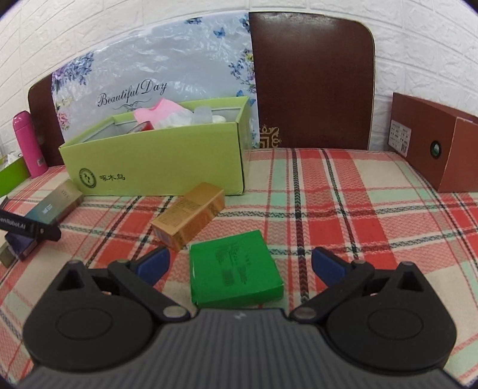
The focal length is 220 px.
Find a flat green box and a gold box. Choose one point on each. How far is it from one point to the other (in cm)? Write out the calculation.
Flat green box: at (236, 272), depth ≈ 15.5 cm
Gold box: at (191, 215), depth ≈ 20.8 cm
Gap in the image plane ≈ 5.7 cm
Depth gap = 20.8 − 15.5 = 5.3 cm
Distance = √(gap in the image plane² + depth gap²) = √(5.7² + 5.3²) = 7.8 cm
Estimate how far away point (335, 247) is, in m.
0.187
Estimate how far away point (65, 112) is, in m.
0.385
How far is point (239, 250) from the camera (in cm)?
17.3
